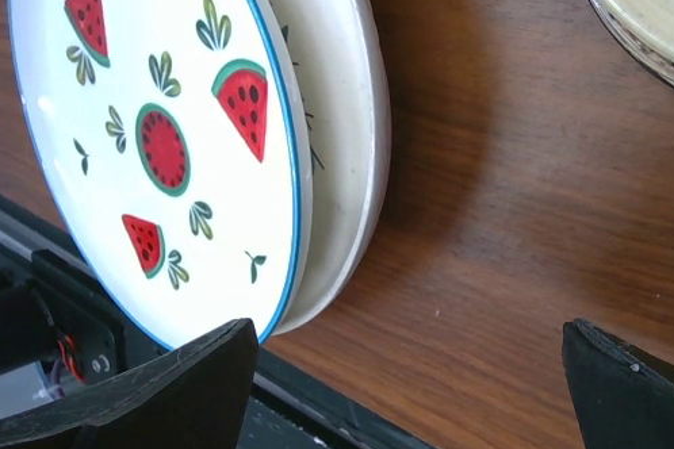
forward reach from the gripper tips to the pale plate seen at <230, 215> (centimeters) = 7.5
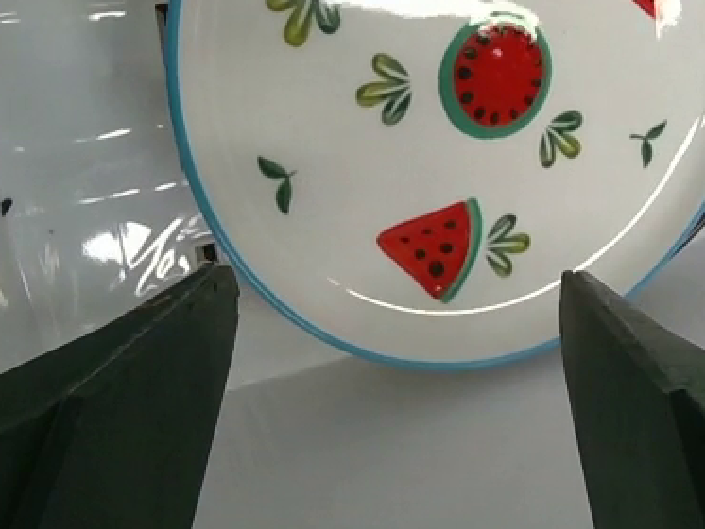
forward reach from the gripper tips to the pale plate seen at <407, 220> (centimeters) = 6.3
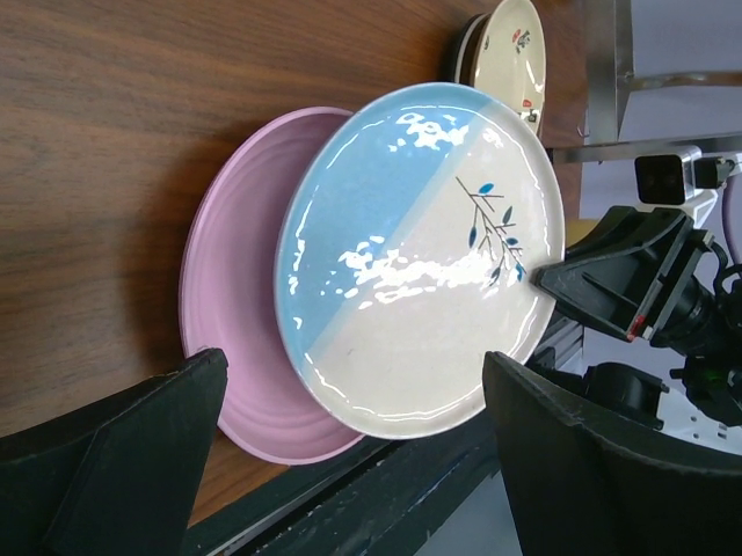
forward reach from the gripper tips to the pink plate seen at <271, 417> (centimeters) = 2.9
